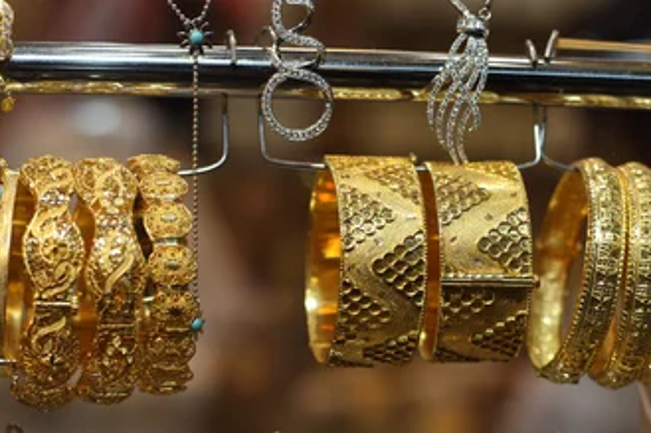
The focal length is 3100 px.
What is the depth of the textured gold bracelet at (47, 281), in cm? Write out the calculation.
Edges: (55, 157), (45, 407)
Physical size ≈ 7.5 cm
Size in the image = √((55 - 45)² + (407 - 157)²) = 250 px
Distance = focal length · physical size / size in the image = 3100 · 7.5 / 250 = 93.0 cm
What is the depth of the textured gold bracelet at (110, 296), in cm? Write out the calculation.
Edges: (107, 157), (109, 404)
Physical size ≈ 7.4 cm
Size in the image = √((109 - 107)² + (404 - 157)²) = 247 px
Distance = focal length · physical size / size in the image = 3100 · 7.4 / 247 = 92.9 cm
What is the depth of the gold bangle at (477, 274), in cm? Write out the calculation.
Edges: (477, 161), (478, 361)
Physical size ≈ 6.2 cm
Size in the image = √((478 - 477)² + (361 - 161)²) = 200 px
Distance = focal length · physical size / size in the image = 3100 · 6.2 / 200 = 96.1 cm
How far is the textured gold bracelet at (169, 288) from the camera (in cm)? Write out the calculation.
Edges: (161, 155), (170, 393)
Physical size ≈ 7.2 cm
Size in the image = √((170 - 161)² + (393 - 155)²) = 238 px
Distance = focal length · physical size / size in the image = 3100 · 7.2 / 238 = 93.8 cm
